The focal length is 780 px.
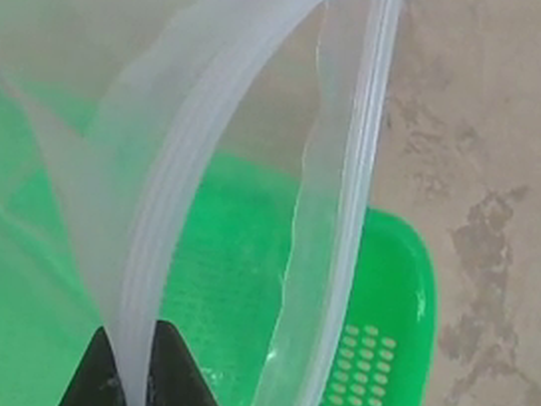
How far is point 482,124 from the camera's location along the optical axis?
696mm

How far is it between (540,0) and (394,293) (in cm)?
37.9

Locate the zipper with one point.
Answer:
(349, 160)

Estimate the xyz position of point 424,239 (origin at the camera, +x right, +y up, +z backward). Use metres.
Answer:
(0.119, -0.027, -0.660)

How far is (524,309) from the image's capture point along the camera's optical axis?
78.0 centimetres

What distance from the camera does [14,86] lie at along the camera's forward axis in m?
0.351

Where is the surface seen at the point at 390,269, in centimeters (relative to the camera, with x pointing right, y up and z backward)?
(6.9, -3.8, -48.7)

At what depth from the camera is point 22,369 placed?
39.6 cm

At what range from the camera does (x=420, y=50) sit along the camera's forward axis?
62.4 cm

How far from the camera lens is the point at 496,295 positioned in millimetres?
745

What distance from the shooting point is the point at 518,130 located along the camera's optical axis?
736 millimetres

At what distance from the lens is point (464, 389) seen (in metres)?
0.727
